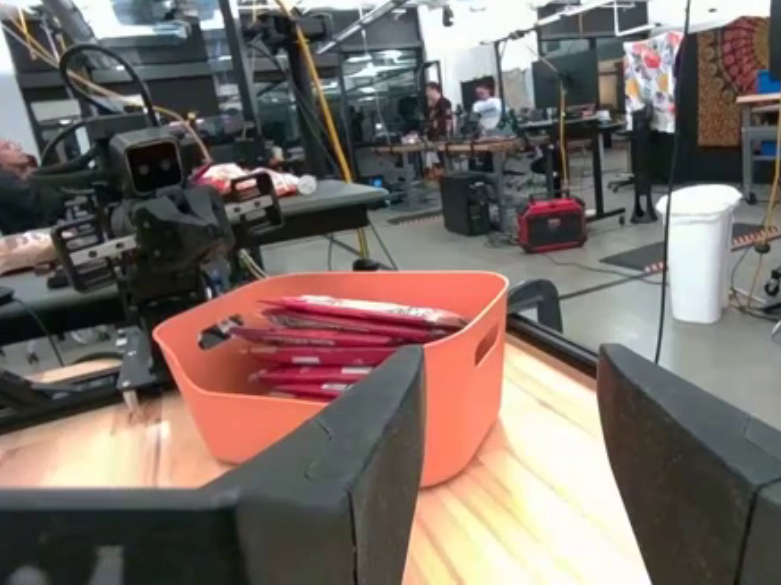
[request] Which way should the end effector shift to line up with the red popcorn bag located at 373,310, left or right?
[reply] Left.
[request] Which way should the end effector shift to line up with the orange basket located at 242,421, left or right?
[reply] Left.
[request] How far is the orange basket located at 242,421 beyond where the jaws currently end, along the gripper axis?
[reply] About 273 millimetres.
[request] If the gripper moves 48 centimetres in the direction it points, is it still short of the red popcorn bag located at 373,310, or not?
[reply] No.
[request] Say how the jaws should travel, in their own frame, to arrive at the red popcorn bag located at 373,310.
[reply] Left 86 millimetres, then down 147 millimetres, then forward 338 millimetres.
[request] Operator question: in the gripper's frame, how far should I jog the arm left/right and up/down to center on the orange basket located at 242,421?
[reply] Left 180 millimetres, then down 210 millimetres.
